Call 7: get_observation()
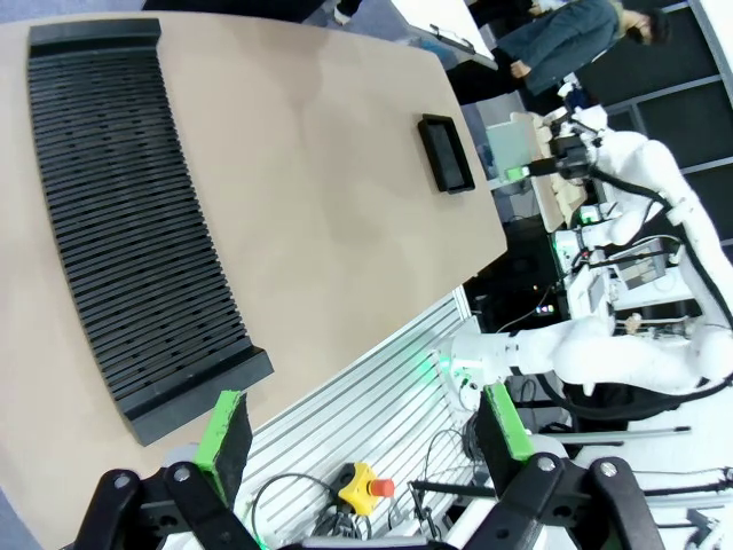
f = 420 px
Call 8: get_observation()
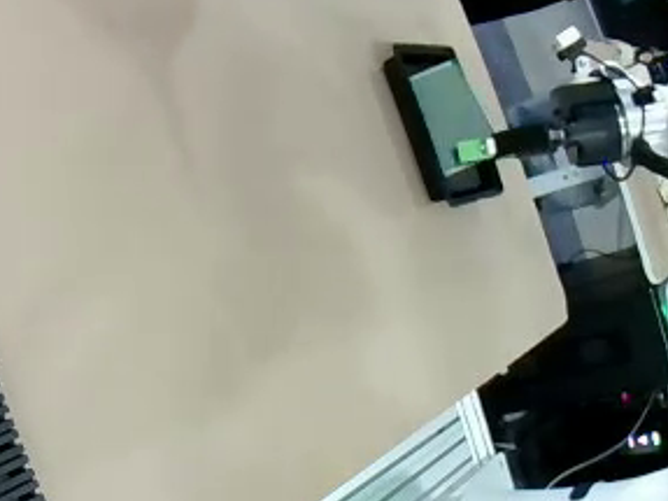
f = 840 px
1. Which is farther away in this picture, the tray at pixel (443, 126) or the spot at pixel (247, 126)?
the tray at pixel (443, 126)
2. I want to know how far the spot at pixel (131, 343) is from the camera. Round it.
57cm
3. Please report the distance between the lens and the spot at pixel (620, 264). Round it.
216cm
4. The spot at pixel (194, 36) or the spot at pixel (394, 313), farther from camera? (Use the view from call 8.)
the spot at pixel (394, 313)
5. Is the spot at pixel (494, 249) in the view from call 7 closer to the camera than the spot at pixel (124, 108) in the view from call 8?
no
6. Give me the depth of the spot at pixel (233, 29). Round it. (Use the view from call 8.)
75cm
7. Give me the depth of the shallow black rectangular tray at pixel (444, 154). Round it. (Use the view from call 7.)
93cm
